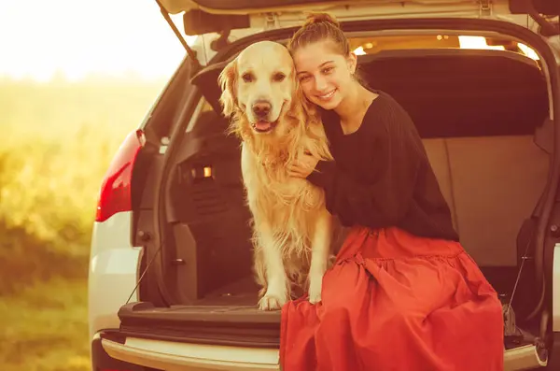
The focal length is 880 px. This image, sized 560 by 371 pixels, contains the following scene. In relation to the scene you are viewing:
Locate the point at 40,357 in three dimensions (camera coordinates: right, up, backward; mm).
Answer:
(-1471, -1055, -5402)

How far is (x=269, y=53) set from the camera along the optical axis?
317 cm

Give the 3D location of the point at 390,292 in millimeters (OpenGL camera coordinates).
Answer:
(343, -330, -2729)

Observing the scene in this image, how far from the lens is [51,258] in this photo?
7664 mm

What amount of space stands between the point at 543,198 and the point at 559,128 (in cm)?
24

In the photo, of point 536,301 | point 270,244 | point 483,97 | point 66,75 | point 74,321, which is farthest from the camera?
point 66,75

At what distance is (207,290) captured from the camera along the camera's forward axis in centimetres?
368

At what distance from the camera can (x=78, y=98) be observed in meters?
10.8

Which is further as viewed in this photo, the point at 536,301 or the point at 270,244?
the point at 270,244

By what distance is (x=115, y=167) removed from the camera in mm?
3453

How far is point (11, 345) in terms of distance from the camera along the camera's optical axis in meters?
5.67

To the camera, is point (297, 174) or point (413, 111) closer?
point (297, 174)

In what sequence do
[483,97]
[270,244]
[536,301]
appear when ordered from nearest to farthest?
[536,301] < [270,244] < [483,97]

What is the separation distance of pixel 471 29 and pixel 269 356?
150 centimetres

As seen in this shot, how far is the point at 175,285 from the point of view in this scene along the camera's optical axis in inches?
136

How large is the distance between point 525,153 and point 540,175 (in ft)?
0.51

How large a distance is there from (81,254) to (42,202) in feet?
2.70

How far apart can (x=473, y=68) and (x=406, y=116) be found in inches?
40.9

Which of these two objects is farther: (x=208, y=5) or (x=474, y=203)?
(x=474, y=203)

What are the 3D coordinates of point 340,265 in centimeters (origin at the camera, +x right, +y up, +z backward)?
(21, -27, -300)

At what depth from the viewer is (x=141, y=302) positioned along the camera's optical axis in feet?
10.5

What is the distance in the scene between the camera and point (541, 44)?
10.4ft

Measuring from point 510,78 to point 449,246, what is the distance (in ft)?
4.39
